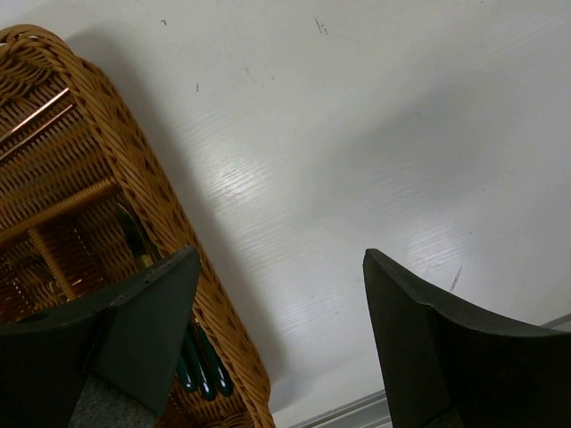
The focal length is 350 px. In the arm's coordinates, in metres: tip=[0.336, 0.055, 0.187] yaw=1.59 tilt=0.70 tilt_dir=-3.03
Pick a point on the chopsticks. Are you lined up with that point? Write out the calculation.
Chopsticks: pixel (41, 111)
Going straight down, the gripper lands at: (303, 200)
Error right in the image: about -0.230 m
Error up in the image: about 0.078 m
Image right, in the arm's axes = (cos(yaw), sin(yaw)) = (cos(1.59), sin(1.59)) = (-0.019, 1.000)
Image up, in the arm's axes = (-sin(yaw), cos(yaw)) = (-1.000, -0.019)
Move = error right * image right + error up * image up = -0.230 * (-0.019, 1.000) + 0.078 * (-1.000, -0.019) = (-0.074, -0.231) m
New position = tip + move = (0.336, 0.055) + (-0.074, -0.231) = (0.262, -0.176) m
Distance to move = sqrt((-0.074)^2 + (-0.231)^2) = 0.243 m
Lined up (within 0.02 m)? 0.243 >= 0.02, so no
